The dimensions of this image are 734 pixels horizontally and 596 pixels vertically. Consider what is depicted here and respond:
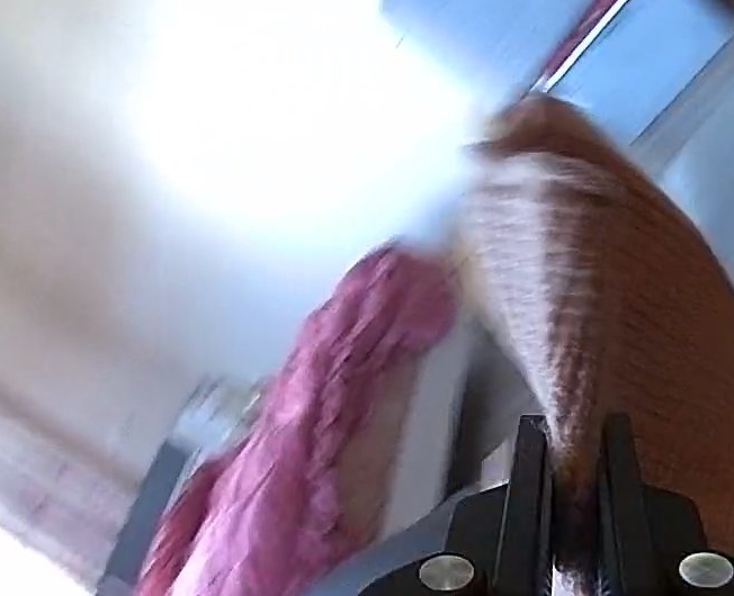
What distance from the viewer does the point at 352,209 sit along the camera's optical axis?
300.8 cm

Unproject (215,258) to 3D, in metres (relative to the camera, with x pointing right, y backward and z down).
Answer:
(-0.760, -3.406, -0.187)

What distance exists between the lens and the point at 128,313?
12.603 ft

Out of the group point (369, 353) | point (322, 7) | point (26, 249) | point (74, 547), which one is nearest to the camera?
point (369, 353)

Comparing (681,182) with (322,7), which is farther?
(322,7)

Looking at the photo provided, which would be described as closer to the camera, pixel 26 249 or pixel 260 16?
pixel 260 16

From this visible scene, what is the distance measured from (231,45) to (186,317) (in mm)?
1602

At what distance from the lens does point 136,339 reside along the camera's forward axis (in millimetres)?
3988

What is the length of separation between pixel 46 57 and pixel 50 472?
194.7 centimetres

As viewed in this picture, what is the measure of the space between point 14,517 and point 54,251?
1465 millimetres

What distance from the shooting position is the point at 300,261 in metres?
3.276

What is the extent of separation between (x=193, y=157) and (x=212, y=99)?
0.323 meters

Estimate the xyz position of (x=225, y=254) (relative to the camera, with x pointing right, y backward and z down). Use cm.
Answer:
(-70.1, -337.7, -20.2)

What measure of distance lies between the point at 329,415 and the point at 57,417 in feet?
7.844

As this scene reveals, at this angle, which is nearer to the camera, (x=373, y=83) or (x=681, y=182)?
(x=681, y=182)

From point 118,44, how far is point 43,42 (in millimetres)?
459

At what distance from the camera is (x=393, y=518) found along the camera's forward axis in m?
1.610

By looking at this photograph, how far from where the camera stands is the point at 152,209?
3.319m

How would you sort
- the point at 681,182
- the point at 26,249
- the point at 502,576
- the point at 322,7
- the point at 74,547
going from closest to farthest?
1. the point at 502,576
2. the point at 681,182
3. the point at 322,7
4. the point at 74,547
5. the point at 26,249

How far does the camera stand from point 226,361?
3.887 metres

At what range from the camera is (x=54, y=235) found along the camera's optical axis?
361.3cm

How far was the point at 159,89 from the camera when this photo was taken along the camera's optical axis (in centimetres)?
287.2

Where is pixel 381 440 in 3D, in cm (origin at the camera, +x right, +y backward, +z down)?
(2.7, -174.3, 35.7)
